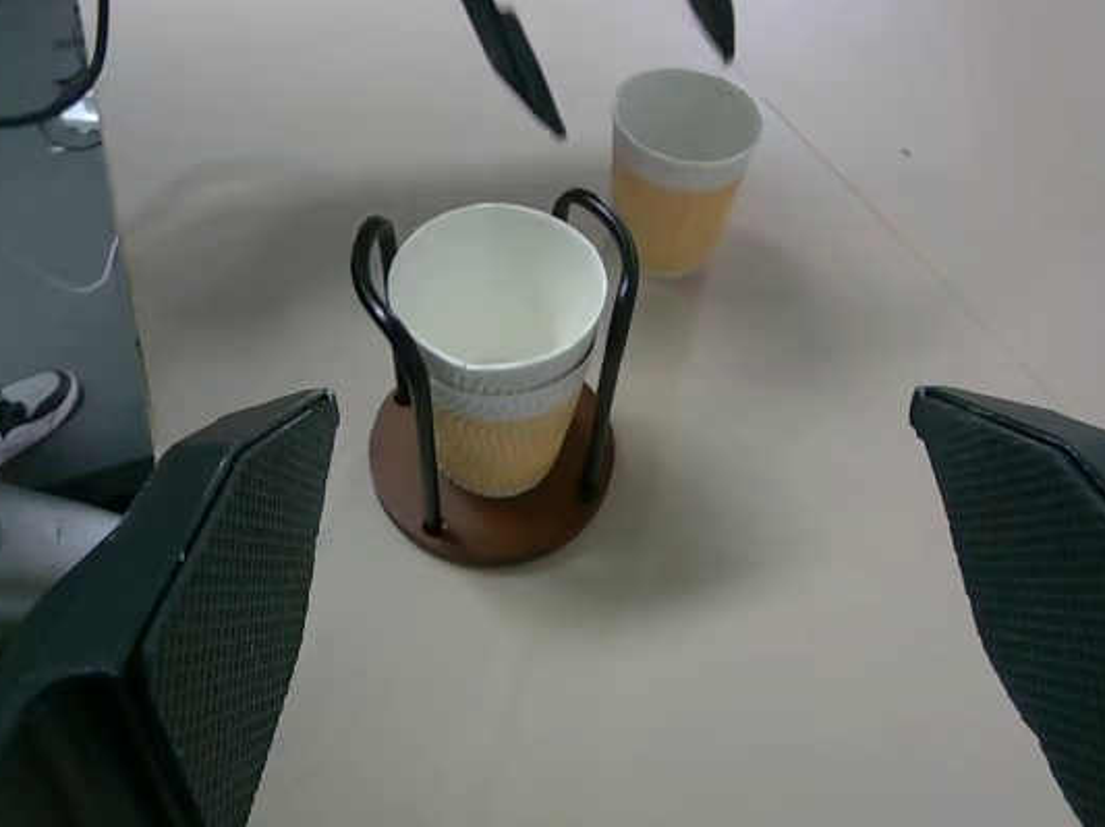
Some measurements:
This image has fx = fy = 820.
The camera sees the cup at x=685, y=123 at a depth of 15.9 inches.
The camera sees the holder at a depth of 12.7 inches.
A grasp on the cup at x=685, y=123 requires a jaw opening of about 2.3 inches.
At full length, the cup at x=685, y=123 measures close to 3.9 inches.
